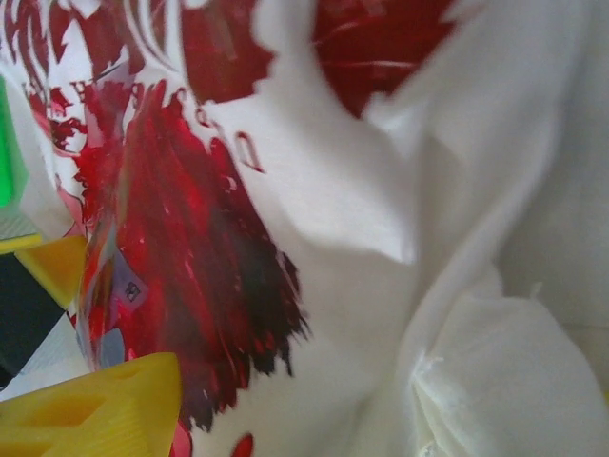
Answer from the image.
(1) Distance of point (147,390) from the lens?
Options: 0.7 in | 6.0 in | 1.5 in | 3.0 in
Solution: 3.0 in
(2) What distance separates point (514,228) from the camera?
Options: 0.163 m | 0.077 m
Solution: 0.077 m
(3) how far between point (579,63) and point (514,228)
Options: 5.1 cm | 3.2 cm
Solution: 3.2 cm
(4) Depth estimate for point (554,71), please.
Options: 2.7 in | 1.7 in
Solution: 2.7 in
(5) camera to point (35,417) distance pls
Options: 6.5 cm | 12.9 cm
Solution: 6.5 cm
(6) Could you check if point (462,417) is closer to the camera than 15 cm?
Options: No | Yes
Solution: Yes
